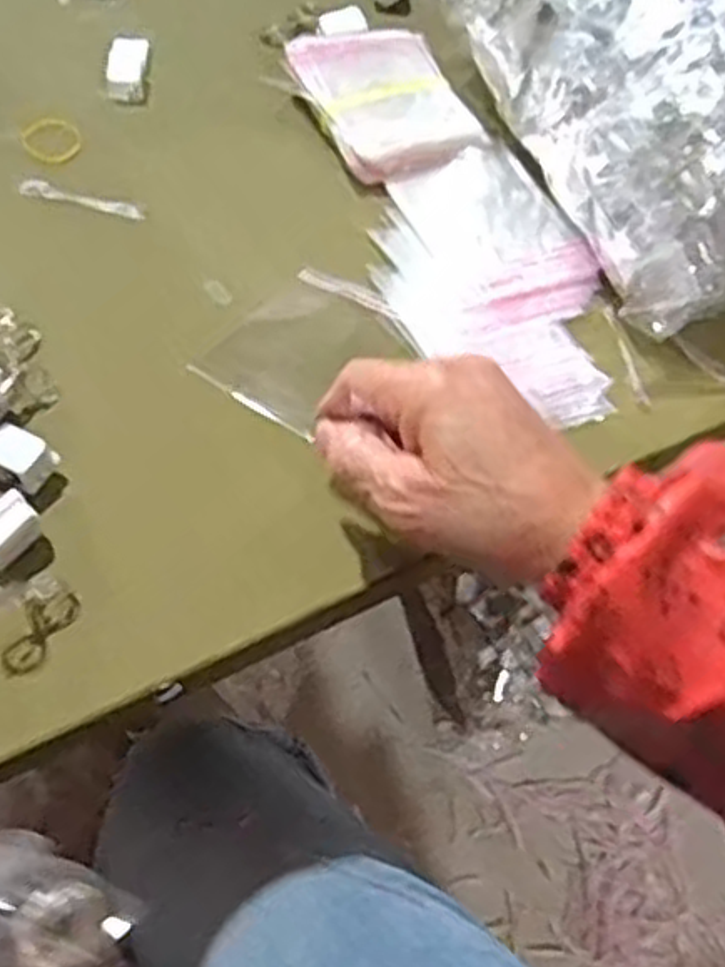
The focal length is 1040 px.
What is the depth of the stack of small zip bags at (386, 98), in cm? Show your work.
Opposite edges: (285, 48), (485, 141)
Real size ≈ 12.0 cm
Size in the image = sqrt((485 - 285)^2 + (141 - 48)^2) = 221 px
Distance from the camera = focal length * real size / size in the image = 1040 * 12.0 / 221 = 56.5 cm
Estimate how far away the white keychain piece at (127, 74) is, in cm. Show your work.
Opposite edges: (130, 36), (124, 104)
Real size ≈ 3.8 cm
Size in the image = sqrt((130 - 124)^2 + (104 - 36)^2) = 68 px
Distance from the camera = focal length * real size / size in the image = 1040 * 3.8 / 68 = 58.1 cm
